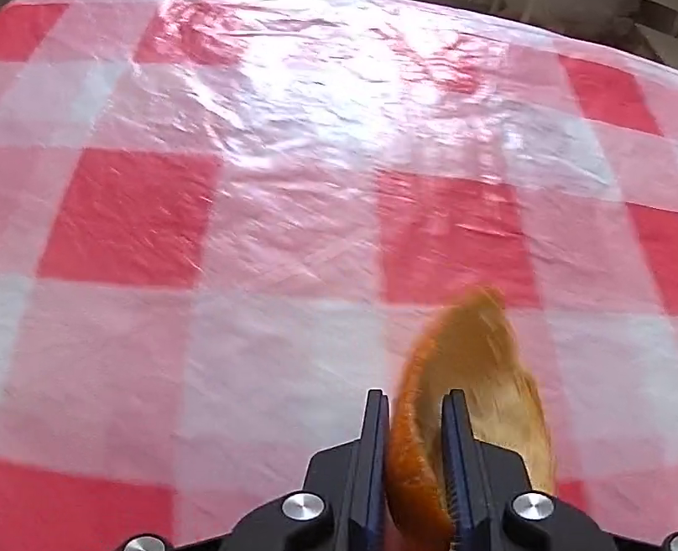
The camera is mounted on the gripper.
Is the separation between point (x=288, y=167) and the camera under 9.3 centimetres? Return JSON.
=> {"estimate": false}
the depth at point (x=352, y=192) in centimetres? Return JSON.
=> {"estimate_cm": 17.3}
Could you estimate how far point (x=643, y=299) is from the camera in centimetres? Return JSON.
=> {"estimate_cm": 16.4}
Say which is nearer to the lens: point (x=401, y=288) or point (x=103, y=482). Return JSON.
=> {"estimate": "point (x=103, y=482)"}
